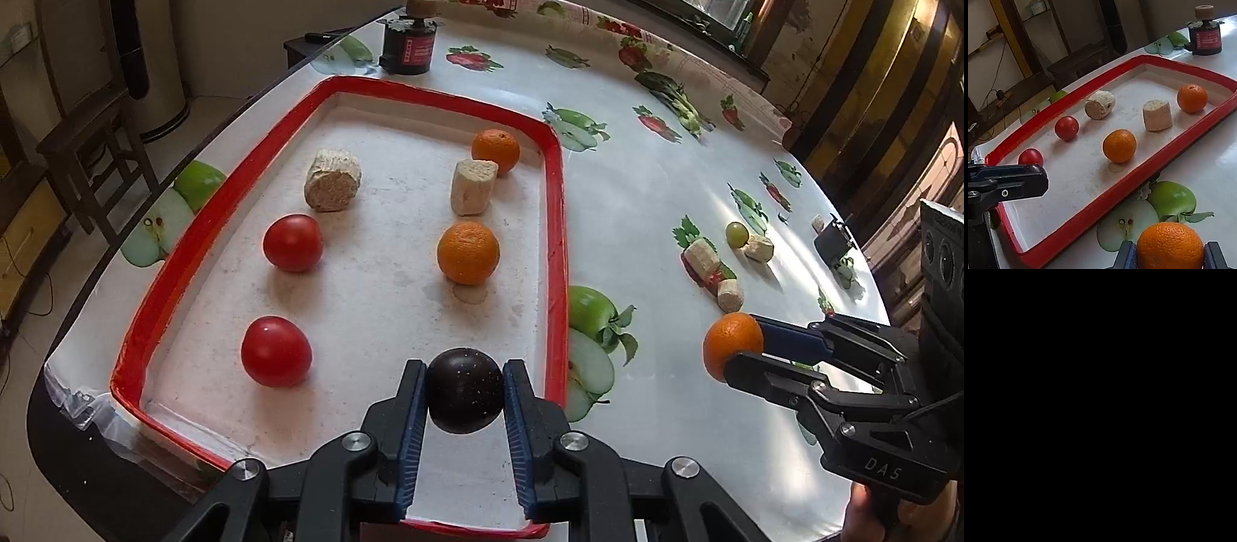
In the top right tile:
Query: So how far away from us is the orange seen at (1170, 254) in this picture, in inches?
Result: 3.8 in or so.
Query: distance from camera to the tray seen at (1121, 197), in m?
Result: 0.217 m from the camera.
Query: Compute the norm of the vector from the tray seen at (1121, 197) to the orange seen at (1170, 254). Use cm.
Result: 12.0 cm or so.
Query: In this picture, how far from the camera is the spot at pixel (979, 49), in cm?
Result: I'd estimate 183.1 cm.
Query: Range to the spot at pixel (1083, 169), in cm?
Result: Roughly 28.2 cm.
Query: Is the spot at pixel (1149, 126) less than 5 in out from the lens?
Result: no
